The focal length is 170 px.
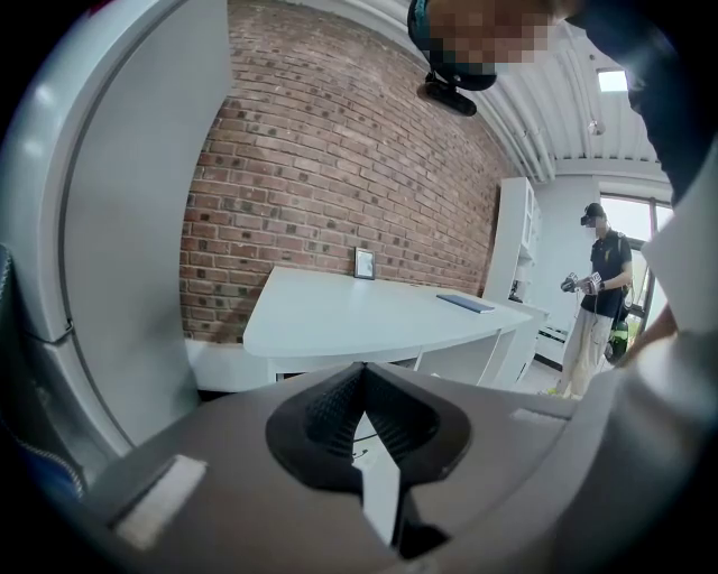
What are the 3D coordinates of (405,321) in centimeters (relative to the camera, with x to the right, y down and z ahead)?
(8.8, 8.1, 34.4)

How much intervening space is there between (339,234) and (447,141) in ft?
3.398

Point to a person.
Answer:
[601,292]

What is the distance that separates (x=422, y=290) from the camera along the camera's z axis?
31.53 inches

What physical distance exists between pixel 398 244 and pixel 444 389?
2.956 ft

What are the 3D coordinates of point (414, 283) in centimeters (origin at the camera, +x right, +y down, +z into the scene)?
(32.0, 0.5, 104.0)

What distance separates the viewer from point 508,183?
117.9 centimetres

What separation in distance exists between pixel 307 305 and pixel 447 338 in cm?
27.2

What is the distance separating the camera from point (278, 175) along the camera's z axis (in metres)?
0.578

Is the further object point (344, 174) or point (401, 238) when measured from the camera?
point (401, 238)

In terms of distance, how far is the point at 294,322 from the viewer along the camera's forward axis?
0.239 m

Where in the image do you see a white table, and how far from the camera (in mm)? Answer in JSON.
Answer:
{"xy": [370, 313], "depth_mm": 353}

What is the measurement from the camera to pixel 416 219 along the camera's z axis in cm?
93.3

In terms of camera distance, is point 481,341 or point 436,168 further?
point 436,168

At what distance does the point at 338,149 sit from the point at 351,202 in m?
0.254

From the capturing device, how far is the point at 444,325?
1.174 feet

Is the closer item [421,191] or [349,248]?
[349,248]

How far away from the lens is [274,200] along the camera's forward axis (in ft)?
1.960

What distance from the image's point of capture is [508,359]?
43.87 inches
